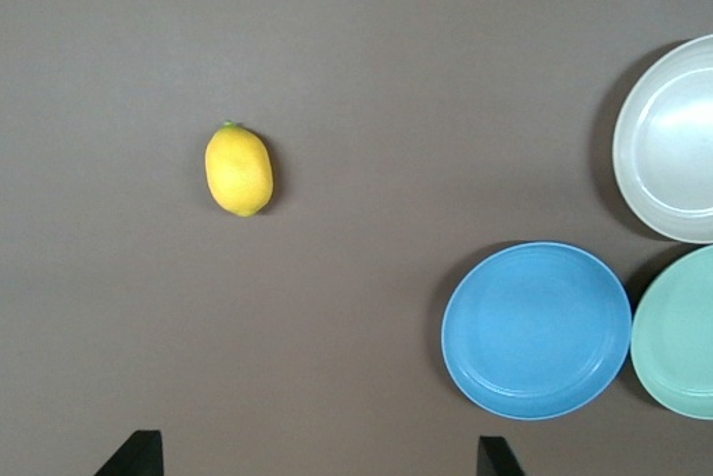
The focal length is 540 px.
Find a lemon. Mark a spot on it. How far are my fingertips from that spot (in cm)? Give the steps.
Where the fingertips would meet: at (321, 462), depth: about 16.4 cm
Lemon: at (237, 163), depth: about 49.9 cm
Ahead = object depth - fingertip depth = 49.9 - 16.4 = 33.5 cm
Right of the fingertips: about -9.9 cm
Down from the fingertips: about -15.2 cm
Distance = sqrt(ahead^2 + right^2 + down^2) = sqrt(33.5^2 + (-9.9)^2 + (-15.2)^2) = 38.1 cm
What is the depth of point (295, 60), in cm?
52.8
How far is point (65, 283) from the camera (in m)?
0.590
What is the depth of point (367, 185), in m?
0.554
